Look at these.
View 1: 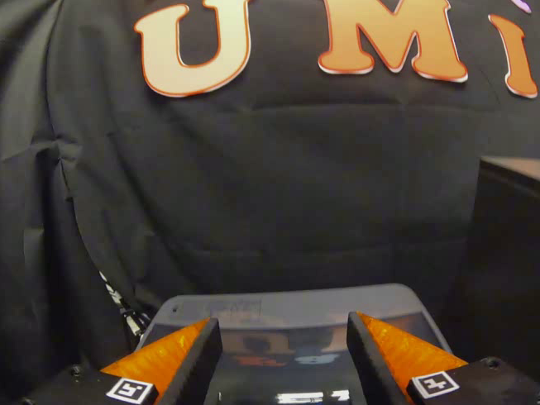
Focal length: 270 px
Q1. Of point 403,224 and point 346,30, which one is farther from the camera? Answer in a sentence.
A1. Point 403,224 sits farther back.

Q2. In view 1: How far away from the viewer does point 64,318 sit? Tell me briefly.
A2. Approximately 498 mm.

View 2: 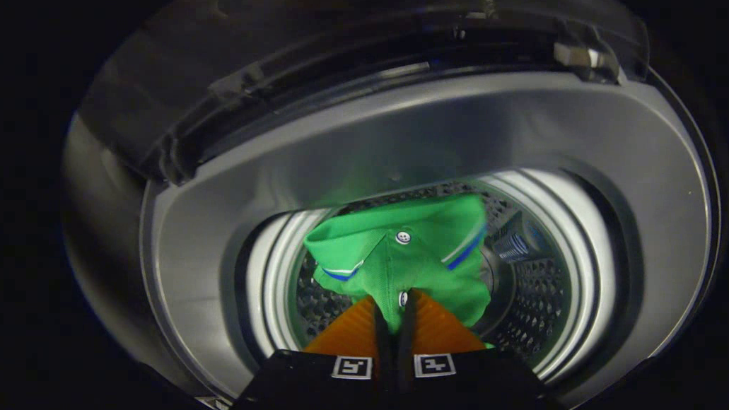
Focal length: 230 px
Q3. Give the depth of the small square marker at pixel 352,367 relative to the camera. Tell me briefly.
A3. Estimated at 62 mm.

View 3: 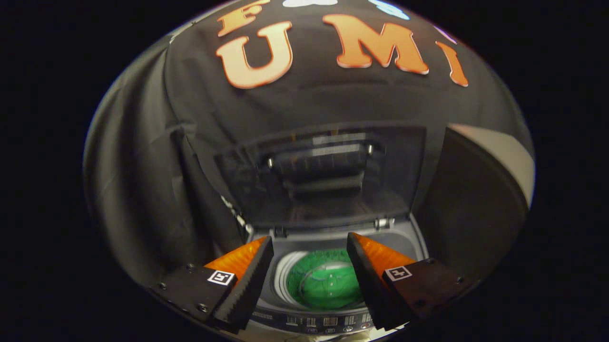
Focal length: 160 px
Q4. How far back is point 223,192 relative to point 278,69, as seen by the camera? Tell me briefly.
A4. Estimated 274 mm.

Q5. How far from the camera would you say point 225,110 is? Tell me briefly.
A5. 497 mm, roughly.

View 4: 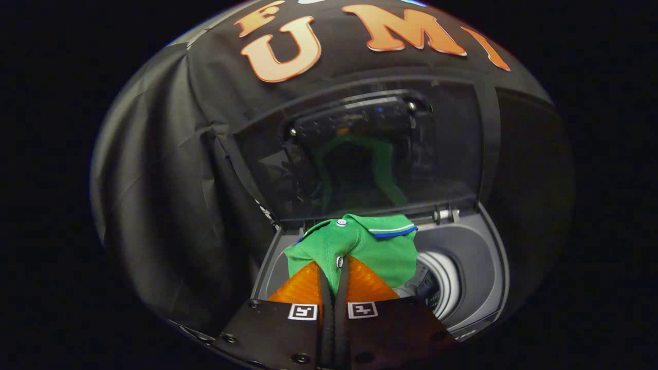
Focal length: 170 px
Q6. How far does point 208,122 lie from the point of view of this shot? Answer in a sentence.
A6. It's roughly 478 mm from the lens.

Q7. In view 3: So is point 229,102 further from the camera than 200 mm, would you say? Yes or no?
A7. yes

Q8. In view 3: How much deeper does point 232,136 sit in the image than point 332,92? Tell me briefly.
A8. By about 150 mm.

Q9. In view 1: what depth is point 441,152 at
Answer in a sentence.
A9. The depth is 502 mm.

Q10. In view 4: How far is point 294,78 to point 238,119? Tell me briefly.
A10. Estimated: 282 mm.

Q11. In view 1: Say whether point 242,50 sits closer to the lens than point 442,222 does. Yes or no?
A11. yes

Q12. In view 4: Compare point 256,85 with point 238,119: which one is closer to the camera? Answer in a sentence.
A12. That's point 256,85.

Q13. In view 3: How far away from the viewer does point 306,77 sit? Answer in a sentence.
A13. Its depth is about 396 mm.

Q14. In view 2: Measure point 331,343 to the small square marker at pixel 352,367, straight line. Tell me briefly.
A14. Close to 27 mm.

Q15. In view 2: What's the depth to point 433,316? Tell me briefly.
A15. Close to 104 mm.

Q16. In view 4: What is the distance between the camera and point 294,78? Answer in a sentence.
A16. Point 294,78 sits about 371 mm away.

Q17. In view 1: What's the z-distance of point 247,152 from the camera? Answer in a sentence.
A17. It's 560 mm away.

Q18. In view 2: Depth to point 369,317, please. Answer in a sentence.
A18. It's roughly 111 mm from the lens.

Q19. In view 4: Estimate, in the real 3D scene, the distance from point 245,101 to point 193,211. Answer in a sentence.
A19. The distance is about 478 mm.

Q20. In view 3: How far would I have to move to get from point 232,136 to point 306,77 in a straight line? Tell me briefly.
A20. Roughly 392 mm in a straight line.

